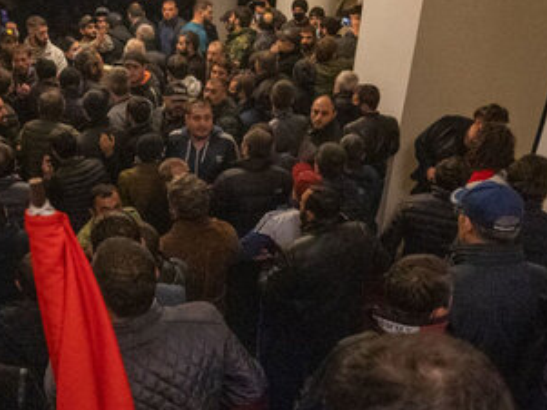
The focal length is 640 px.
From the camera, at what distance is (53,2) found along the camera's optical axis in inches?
589

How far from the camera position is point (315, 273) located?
307cm

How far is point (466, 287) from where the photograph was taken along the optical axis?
2.61m

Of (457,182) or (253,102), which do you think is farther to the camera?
(253,102)

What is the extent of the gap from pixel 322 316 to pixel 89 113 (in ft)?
8.03

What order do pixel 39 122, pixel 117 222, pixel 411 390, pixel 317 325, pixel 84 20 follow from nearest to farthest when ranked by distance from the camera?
1. pixel 411 390
2. pixel 117 222
3. pixel 317 325
4. pixel 39 122
5. pixel 84 20

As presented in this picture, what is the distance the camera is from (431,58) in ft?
17.0

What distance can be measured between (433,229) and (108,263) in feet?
7.15

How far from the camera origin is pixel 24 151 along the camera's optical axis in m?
4.53

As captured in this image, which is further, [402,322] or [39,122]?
[39,122]

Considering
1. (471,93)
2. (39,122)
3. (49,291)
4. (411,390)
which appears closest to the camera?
(411,390)

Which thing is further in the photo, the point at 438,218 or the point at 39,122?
the point at 39,122

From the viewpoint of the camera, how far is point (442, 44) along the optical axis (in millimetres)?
5181

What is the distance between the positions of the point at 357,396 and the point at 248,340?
3207 mm

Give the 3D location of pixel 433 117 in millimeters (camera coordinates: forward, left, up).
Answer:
(5421, -1328, 728)

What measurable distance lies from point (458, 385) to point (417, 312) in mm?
1244

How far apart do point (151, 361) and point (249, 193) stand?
1.97m

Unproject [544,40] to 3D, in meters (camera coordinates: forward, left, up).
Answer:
(5.67, -2.32, 1.41)

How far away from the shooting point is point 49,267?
1574mm

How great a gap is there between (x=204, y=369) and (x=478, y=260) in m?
1.22

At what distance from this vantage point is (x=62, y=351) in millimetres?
1562

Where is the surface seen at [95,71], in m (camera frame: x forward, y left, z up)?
(5.79, 1.62, 1.21)

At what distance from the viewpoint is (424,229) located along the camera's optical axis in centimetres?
368
